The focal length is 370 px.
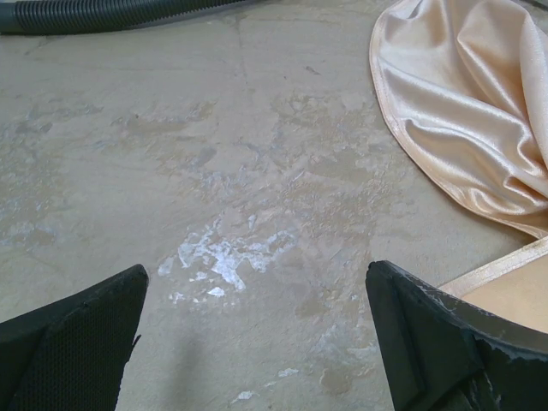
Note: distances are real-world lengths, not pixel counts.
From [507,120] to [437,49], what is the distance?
0.106m

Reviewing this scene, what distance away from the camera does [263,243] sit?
8.24 inches

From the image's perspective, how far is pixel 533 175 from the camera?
0.205 meters

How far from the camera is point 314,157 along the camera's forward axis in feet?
0.791

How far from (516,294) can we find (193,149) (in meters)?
0.208

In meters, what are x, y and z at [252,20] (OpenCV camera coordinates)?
(-0.019, -0.161, 0.321)

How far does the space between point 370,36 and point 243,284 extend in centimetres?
23.6

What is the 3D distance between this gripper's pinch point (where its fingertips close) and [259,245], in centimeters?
6.1

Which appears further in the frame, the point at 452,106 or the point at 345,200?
the point at 452,106

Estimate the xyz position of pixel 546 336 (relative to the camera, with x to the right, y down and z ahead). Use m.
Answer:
(0.061, 0.029, 0.079)

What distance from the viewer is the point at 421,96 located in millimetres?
263

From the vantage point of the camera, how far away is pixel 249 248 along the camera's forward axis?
0.682 feet

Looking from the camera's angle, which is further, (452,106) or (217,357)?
(452,106)

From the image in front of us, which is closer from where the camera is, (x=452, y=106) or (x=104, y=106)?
(x=452, y=106)

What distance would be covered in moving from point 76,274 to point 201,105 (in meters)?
0.140

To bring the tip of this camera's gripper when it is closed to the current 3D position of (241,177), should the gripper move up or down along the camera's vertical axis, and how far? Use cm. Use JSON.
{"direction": "up", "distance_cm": 4.4}

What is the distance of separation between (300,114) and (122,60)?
0.153 meters

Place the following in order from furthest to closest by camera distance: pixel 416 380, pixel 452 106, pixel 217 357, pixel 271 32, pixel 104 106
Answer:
pixel 271 32
pixel 104 106
pixel 452 106
pixel 217 357
pixel 416 380

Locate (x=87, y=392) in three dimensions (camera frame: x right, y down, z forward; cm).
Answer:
(-5.2, 5.2, 10.2)

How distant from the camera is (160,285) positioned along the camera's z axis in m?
0.198

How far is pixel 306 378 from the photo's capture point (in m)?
0.172

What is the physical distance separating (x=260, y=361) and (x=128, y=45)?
27.0cm

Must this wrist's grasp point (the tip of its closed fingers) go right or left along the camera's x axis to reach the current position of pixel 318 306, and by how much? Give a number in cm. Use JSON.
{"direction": "right", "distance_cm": 2.8}

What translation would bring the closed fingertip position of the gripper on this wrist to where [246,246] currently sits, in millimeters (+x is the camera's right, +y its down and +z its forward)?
(-11, -3, 61)

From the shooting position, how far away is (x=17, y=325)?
0.087 metres

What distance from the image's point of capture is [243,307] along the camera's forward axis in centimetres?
19.0

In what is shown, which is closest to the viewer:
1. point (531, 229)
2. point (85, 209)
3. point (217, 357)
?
point (217, 357)
